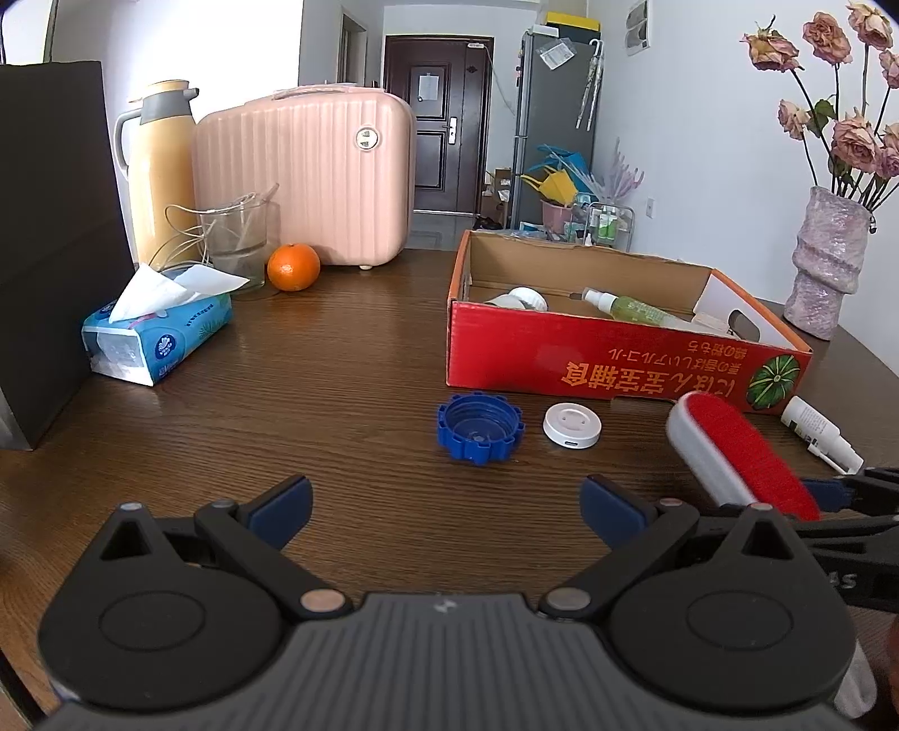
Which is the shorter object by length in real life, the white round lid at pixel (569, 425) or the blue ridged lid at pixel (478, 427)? the white round lid
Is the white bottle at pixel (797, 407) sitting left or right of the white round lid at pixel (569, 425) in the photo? right
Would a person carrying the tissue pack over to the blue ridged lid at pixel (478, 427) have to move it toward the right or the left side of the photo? right
